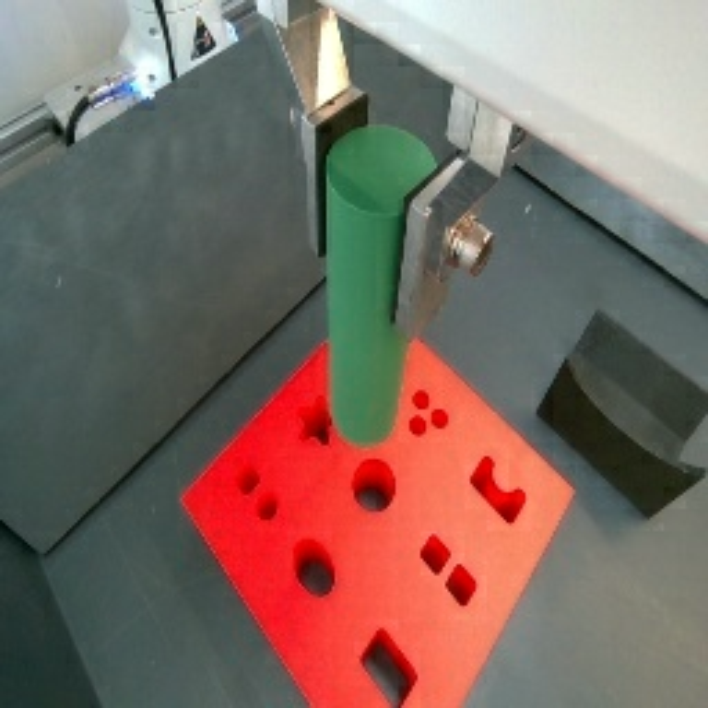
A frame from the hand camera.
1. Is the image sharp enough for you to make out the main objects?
Yes, the image is a little soft, but the main objects are easy to make out.
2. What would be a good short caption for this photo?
Gripper holding a green cylinder above a red board with shaped holes
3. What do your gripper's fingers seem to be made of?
Metal
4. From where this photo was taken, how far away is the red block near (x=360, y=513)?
346 mm
